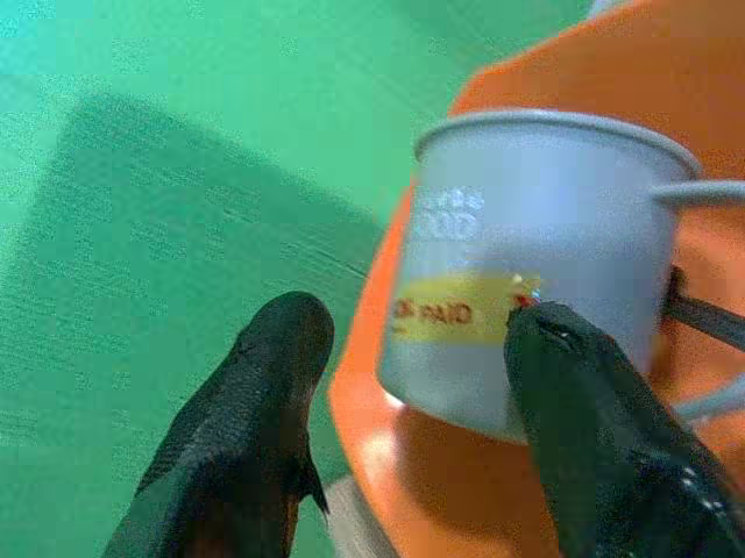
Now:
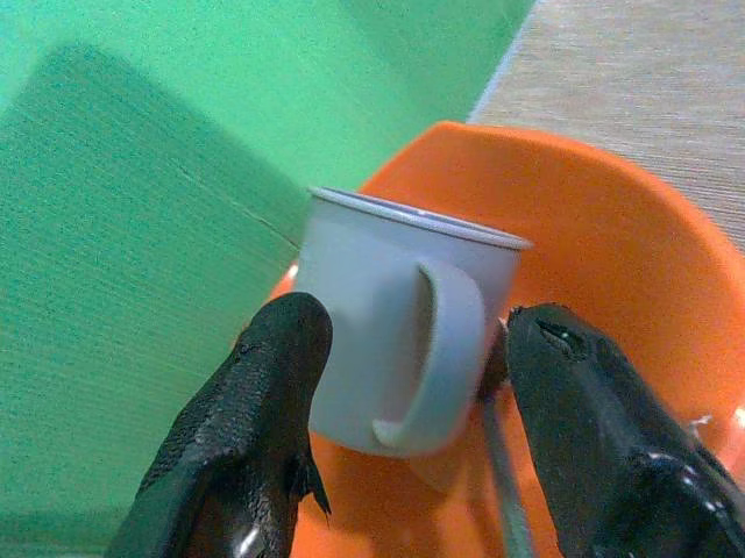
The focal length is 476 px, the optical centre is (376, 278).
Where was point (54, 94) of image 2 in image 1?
[80, 153]
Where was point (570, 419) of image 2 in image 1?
on the gripper
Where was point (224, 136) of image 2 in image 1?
[263, 166]
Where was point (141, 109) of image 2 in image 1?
[170, 153]
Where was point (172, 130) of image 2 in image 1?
[207, 169]
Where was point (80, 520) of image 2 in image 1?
out of view
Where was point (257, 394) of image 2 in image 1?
on the gripper
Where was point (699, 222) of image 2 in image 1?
out of view
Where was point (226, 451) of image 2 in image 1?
on the gripper
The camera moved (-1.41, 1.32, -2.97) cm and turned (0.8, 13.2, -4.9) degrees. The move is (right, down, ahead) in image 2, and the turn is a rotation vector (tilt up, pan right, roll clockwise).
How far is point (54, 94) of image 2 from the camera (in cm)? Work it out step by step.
Same point in image 1: (80, 153)
Lens distortion: small
Without the rotation = (80, 153) rotated by (-0.8, -13.2, 4.9) degrees = (-84, 101)
Shift in x = -84 - 54 = -138 px
Pixels from centre = -84 - 376 = -460 px
Depth = (focal length * move right - pixels from centre * move ahead) / shift = (476 * (-1.41) - (-460) * (-2.97)) / (-138) = (-671.16 - 1366.2) / (-138) = -2037.36 / (-138) = 14.8 cm
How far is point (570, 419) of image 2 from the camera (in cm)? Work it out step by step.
Same point in image 1: it moves with the camera, so can't triangulate
Depth by eye ~ 7.2 cm
